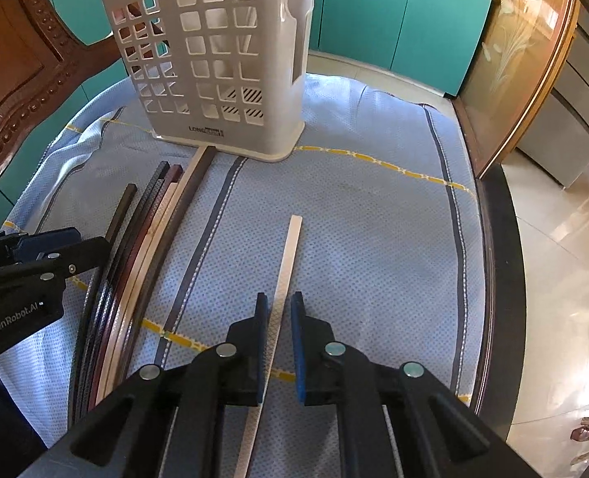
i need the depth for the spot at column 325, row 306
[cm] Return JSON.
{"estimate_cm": 13.5}

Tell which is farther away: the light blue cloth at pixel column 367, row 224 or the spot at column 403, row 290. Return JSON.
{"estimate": "light blue cloth at pixel column 367, row 224"}

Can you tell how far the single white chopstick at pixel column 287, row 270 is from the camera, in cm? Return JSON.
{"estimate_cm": 14.3}

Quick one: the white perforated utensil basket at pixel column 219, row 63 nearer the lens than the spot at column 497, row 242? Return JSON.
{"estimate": true}

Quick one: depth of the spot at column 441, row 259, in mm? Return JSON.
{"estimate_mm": 149}

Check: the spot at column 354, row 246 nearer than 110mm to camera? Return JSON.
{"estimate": false}

